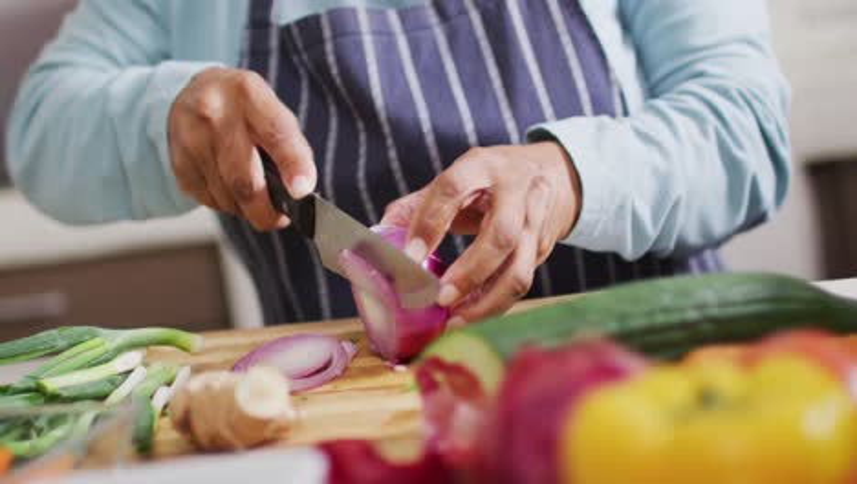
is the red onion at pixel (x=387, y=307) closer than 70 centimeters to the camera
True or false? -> False
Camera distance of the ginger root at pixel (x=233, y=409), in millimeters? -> 1009 millimeters
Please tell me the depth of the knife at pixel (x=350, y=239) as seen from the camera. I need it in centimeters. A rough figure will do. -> 119 centimeters
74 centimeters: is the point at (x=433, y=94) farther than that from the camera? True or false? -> True
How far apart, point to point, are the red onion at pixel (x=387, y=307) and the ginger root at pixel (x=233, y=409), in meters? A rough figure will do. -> 0.19 meters
